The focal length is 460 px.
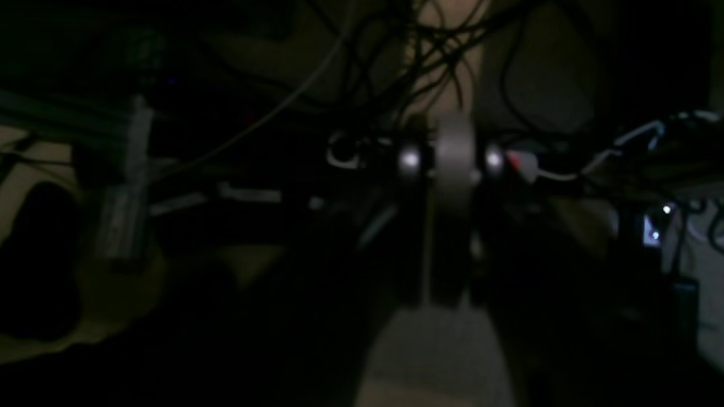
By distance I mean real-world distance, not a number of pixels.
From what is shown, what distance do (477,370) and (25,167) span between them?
2.079ft

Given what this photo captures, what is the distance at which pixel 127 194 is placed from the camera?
0.60 meters

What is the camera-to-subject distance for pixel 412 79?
1.653 ft

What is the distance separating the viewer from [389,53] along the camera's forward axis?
512 millimetres

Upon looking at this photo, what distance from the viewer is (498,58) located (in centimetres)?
47.9

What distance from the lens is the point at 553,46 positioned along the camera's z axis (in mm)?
462

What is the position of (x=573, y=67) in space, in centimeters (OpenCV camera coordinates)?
(22.6, -14.6, 45.5)

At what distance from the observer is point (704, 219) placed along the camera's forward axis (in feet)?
1.49

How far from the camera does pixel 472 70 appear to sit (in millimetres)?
486

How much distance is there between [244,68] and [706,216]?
54.7 cm

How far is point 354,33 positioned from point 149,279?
15.02 inches

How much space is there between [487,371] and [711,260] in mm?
292

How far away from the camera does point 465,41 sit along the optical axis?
1.607 ft

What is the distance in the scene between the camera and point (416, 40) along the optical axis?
50.4 cm

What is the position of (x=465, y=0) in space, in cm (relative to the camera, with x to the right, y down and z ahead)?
(11.6, -22.7, 49.0)

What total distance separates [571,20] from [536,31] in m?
0.04

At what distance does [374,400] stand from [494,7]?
1.616 ft

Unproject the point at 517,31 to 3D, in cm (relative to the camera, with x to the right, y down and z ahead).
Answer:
(17.0, -18.9, 47.4)
